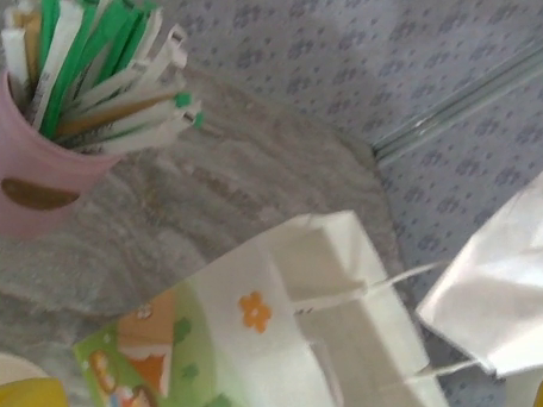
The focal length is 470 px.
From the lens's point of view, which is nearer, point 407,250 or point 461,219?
point 461,219

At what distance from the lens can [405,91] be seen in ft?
3.05

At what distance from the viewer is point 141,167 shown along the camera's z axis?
1.917ft

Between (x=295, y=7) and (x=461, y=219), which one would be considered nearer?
(x=295, y=7)

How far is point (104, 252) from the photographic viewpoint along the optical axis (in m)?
0.50

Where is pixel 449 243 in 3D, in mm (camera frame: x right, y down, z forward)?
(364, 82, 936)

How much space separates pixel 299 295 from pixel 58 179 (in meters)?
0.21

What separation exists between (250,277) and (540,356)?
0.16m

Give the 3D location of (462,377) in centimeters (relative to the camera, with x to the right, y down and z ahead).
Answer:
(36.3, 33.1, 85.2)

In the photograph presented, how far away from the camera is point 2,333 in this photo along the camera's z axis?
402 millimetres

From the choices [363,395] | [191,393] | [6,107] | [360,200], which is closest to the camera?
[191,393]

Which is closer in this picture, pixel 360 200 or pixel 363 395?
pixel 363 395

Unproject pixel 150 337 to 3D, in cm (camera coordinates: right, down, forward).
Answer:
(-8.9, 9.9, 34.5)

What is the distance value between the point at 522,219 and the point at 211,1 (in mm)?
604

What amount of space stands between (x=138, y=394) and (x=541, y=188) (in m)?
0.32

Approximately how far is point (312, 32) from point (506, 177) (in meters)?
0.46

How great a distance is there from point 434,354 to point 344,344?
0.62m

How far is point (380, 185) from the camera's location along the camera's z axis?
3.278 ft

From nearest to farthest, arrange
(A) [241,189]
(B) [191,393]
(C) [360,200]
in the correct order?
(B) [191,393] → (A) [241,189] → (C) [360,200]

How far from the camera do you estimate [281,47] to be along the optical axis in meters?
0.79

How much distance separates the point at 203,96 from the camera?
28.48 inches

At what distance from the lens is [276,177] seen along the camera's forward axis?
76.0 cm

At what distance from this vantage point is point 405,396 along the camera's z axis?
1.147 feet
